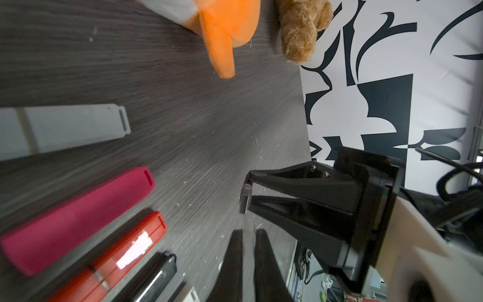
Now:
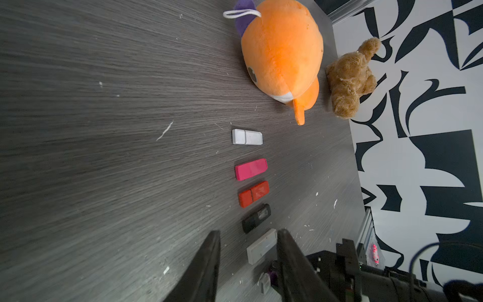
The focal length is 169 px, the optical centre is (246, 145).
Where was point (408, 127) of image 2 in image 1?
[357, 73]
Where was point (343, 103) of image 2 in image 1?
[297, 39]
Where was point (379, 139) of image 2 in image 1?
[329, 88]
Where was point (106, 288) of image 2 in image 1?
out of view
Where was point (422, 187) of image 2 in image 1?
[362, 136]
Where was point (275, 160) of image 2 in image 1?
[183, 153]
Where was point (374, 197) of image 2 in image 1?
[320, 149]
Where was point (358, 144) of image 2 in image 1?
[307, 95]
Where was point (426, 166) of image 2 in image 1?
[368, 115]
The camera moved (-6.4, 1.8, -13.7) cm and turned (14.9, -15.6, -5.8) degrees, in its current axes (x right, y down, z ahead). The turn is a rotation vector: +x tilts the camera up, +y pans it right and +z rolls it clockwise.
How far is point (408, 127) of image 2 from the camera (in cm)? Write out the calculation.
Same point in image 1: (357, 73)
Lens distortion: small
Without the rotation = (357, 73) rotated by (-14.9, 15.6, 5.8) degrees = (433, 125)
Disparity in x = 433 − 408 = 25 px
Pixels from centre = 433 − 246 = 187 px
Depth = (focal length × move right − pixels from centre × move ahead) ÷ disparity = (169 × (-6.4) − 187 × (-13.7)) ÷ 25 = (-1081.6 − (-2561.9)) ÷ 25 = 1480.3 ÷ 25 = 59.2 cm
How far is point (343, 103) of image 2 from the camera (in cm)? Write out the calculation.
Same point in image 1: (297, 39)
Lens distortion: small, but non-square pixels can throw off triangulation
Depth ≈ 43.2 cm
